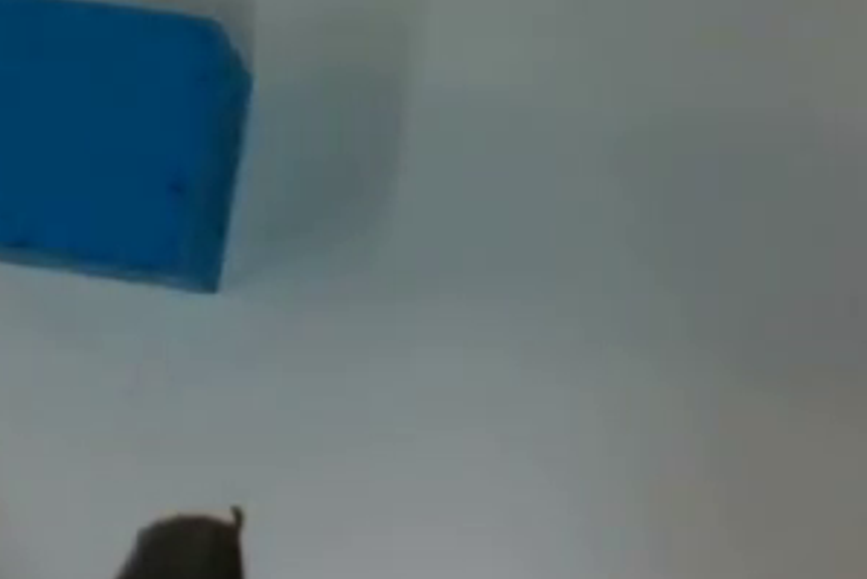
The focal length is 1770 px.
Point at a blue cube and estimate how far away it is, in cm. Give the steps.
Pixel: (94, 120)
Endpoints: (67, 266), (108, 4)
Size in pixels = sqrt((108 - 67)**2 + (266 - 4)**2) = 265 px
Actual size ~ 5.0 cm
Depth = focal length * actual size / size in pixels = 1770 * 5.0 / 265 = 33.4 cm
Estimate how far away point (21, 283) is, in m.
0.38
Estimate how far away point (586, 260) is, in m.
0.37
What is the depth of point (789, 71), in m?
0.37
